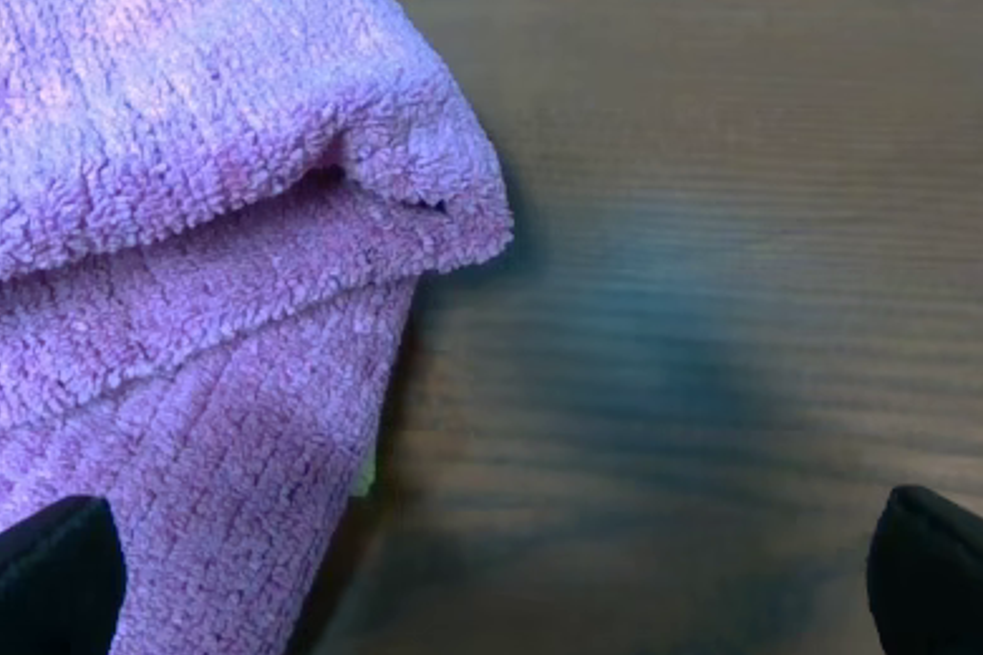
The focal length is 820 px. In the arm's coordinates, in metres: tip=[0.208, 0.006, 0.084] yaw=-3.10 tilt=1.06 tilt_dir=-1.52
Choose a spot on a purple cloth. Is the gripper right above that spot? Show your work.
Purple cloth: at (84, 159)
Going straight down, the gripper lands at: (477, 650)
Gap right in the picture ≈ -0.072 m
Gap up in the picture ≈ 0.069 m
Picture right, in the arm's axes = (cos(yaw), sin(yaw)) = (cos(-3.10), sin(-3.10)) = (-0.999, -0.042)
Picture up, in the arm's axes = (-sin(yaw), cos(yaw)) = (0.042, -0.999)
Move = gap right × picture right + gap up × picture up = -0.072 × (-0.999, -0.042) + 0.069 × (0.042, -0.999) = (0.075, -0.066) m
Target = tip + move = (0.208, 0.006) + (0.075, -0.066) = (0.283, -0.060) m
Distance to move = √(0.075² + (-0.066)²) = 0.100 m
Lined up (within 0.02 m)? 0.100 ≥ 0.02, so no
